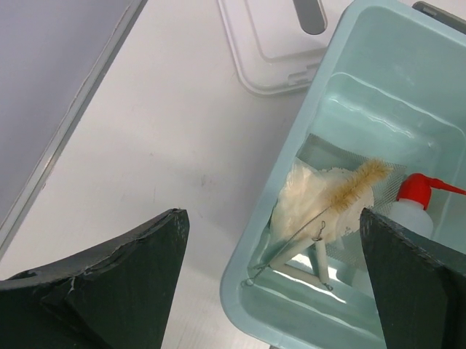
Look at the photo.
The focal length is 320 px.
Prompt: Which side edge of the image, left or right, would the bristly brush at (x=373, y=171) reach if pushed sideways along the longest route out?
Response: left

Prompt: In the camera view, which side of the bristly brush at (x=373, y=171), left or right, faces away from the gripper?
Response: right

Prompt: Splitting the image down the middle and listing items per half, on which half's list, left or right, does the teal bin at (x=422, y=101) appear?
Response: right

